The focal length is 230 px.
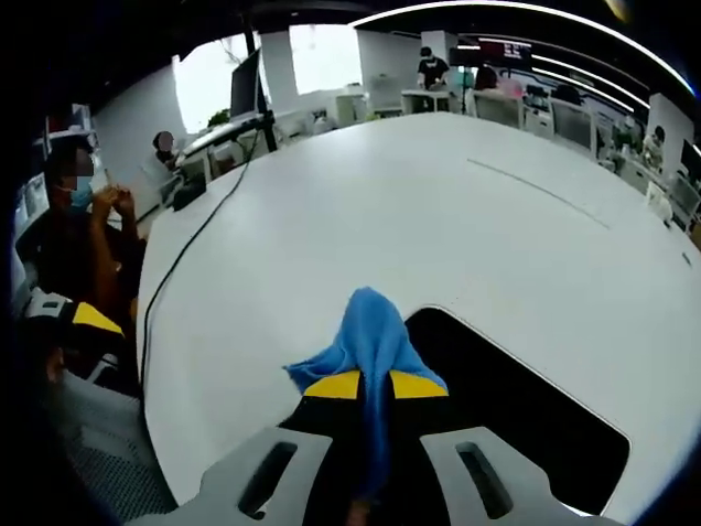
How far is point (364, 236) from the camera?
227 millimetres

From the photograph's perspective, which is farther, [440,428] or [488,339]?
[488,339]

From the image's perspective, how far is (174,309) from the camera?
0.193 metres

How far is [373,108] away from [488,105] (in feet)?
5.962

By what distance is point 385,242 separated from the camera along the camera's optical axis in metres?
0.216

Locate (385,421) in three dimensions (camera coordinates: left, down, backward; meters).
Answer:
(-0.014, 0.070, -0.085)

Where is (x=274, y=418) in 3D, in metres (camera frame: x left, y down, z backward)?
(0.047, 0.094, -0.114)

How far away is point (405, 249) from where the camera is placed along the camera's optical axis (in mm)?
205

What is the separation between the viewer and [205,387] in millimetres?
131

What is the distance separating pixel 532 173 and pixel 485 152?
116 mm

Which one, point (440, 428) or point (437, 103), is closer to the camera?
point (440, 428)

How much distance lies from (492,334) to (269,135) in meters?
0.908

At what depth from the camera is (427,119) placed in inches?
27.17

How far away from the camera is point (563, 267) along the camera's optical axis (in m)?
0.156

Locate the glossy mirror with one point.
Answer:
[516, 408]

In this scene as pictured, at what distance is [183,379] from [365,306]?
0.160 metres

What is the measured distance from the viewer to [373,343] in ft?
0.376

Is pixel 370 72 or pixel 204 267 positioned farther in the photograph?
pixel 370 72
